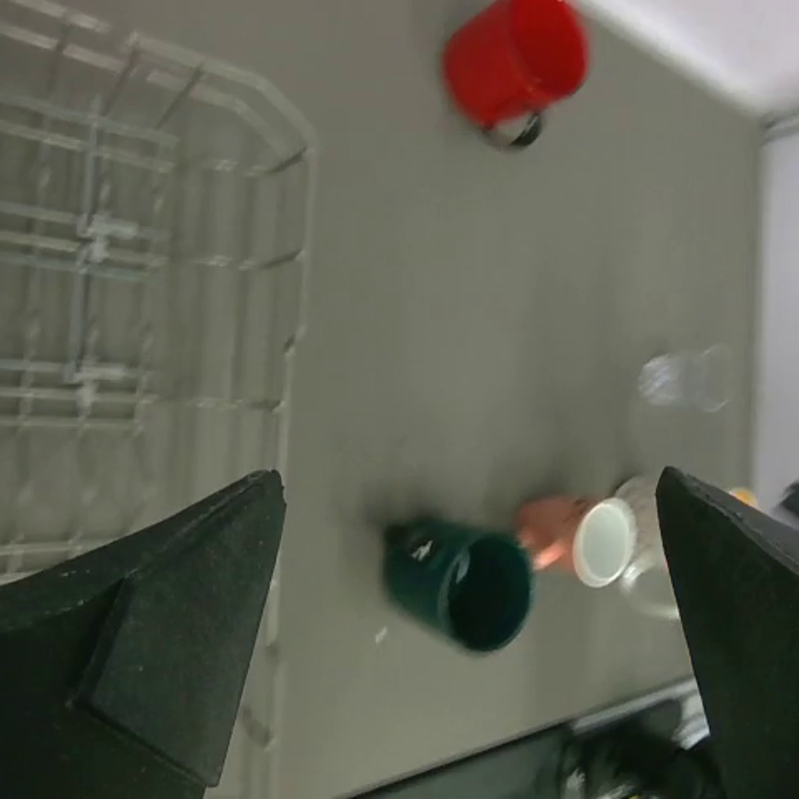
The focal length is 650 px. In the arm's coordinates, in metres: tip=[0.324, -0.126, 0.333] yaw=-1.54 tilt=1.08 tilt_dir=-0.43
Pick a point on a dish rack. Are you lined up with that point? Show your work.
Dish rack: pixel (117, 178)
Spot straight below the gripper: (147, 449)
Error right in the picture: about -0.021 m
Error up in the picture: about 0.163 m
Picture right, in the arm's axes = (cos(yaw), sin(yaw)) = (cos(-1.54), sin(-1.54)) = (0.031, -1.000)
Picture up, in the arm's axes = (-sin(yaw), cos(yaw)) = (1.000, 0.031)
Move = error right * picture right + error up * picture up = -0.021 * (0.031, -1.000) + 0.163 * (1.000, 0.031) = (0.162, 0.026) m
Goal = tip + move = (0.324, -0.126) + (0.162, 0.026) = (0.486, -0.100) m
Distance to move = sqrt(0.162^2 + 0.026^2) = 0.164 m
Lined up (within 0.02 m)? 0.164 >= 0.02, so no
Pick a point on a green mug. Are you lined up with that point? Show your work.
Green mug: pixel (486, 578)
Spot straight below the gripper: (147, 449)
Error right in the picture: about 0.241 m
Error up in the picture: about -0.107 m
Picture right, in the arm's axes = (cos(yaw), sin(yaw)) = (cos(-1.54), sin(-1.54)) = (0.031, -1.000)
Picture up, in the arm's axes = (-sin(yaw), cos(yaw)) = (1.000, 0.031)
Move = error right * picture right + error up * picture up = 0.241 * (0.031, -1.000) + (-0.107) * (1.000, 0.031) = (-0.100, -0.244) m
Goal = tip + move = (0.324, -0.126) + (-0.100, -0.244) = (0.224, -0.370) m
Distance to move = sqrt((-0.100)^2 + (-0.244)^2) = 0.264 m
Lined up (within 0.02 m)? 0.264 >= 0.02, so no
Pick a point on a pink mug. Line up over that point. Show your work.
Pink mug: pixel (583, 536)
Spot straight below the gripper: (147, 449)
Error right in the picture: about 0.304 m
Error up in the picture: about -0.075 m
Picture right, in the arm's axes = (cos(yaw), sin(yaw)) = (cos(-1.54), sin(-1.54)) = (0.031, -1.000)
Picture up, in the arm's axes = (-sin(yaw), cos(yaw)) = (1.000, 0.031)
Move = error right * picture right + error up * picture up = 0.304 * (0.031, -1.000) + (-0.075) * (1.000, 0.031) = (-0.066, -0.306) m
Goal = tip + move = (0.324, -0.126) + (-0.066, -0.306) = (0.258, -0.432) m
Distance to move = sqrt((-0.066)^2 + (-0.306)^2) = 0.313 m
Lined up to begin with (within 0.02 m)? 0.313 >= 0.02, so no
